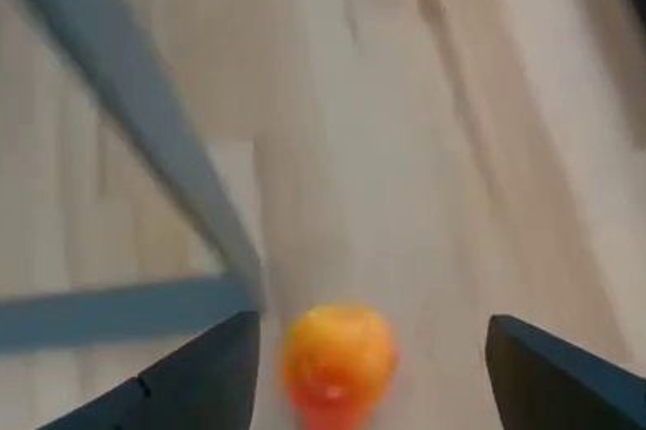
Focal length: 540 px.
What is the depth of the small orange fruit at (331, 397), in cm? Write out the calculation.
Actual size ≈ 2.3 cm
Edges: (283, 378), (370, 413)
Size in pixels = √((370 - 283)² + (413 - 378)²) = 94 px
Distance from the camera = focal length · actual size / size in pixels = 540 · 2.3 / 94 = 13.2 cm
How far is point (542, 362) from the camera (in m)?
0.083
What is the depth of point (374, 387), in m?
0.126
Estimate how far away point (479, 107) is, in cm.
16.7
